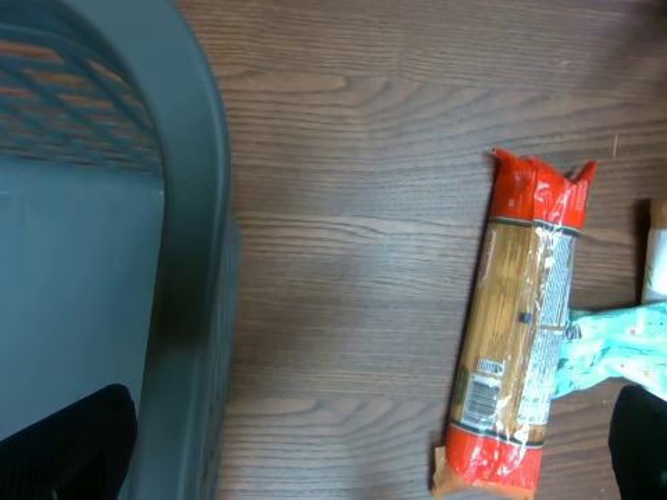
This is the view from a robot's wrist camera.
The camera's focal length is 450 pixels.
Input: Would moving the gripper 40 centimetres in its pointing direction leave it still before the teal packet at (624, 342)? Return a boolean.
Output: false
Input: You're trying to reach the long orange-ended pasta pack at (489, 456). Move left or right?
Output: right
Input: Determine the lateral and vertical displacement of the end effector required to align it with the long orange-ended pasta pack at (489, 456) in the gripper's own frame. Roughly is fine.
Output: right: 10 centimetres; down: 25 centimetres
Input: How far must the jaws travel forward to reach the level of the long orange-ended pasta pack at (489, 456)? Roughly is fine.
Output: 19 centimetres
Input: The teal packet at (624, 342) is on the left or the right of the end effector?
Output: right
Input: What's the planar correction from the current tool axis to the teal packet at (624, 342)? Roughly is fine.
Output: right: 22 centimetres; down: 17 centimetres
